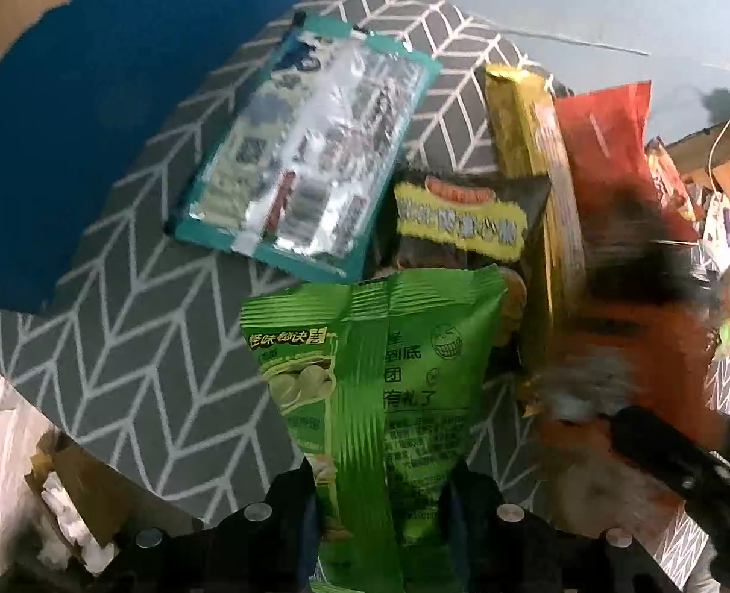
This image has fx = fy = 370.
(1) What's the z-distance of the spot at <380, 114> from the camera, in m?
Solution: 0.171
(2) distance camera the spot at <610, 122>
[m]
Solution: 0.191
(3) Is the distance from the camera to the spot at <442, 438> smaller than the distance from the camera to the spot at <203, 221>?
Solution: yes
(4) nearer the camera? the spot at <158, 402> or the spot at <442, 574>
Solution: spot at <442, 574>
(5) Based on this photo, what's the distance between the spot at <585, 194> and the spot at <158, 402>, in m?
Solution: 0.266
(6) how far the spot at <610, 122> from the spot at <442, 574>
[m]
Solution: 0.271
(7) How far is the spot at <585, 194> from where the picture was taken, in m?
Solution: 0.201
